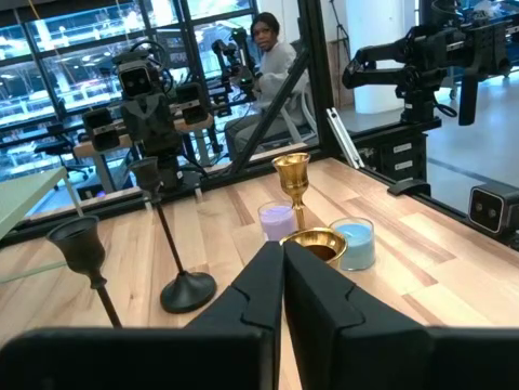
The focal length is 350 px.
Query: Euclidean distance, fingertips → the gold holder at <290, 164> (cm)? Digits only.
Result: 18.5
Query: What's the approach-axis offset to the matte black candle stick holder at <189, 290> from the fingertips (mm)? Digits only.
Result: 249
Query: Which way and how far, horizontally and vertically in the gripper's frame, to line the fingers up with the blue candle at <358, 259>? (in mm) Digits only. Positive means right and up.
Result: [+109, -142]
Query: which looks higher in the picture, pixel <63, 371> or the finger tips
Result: the finger tips
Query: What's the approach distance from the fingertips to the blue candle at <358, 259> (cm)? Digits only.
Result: 24.9
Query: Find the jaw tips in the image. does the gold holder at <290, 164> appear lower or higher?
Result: higher
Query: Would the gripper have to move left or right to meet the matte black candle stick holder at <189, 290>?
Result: left
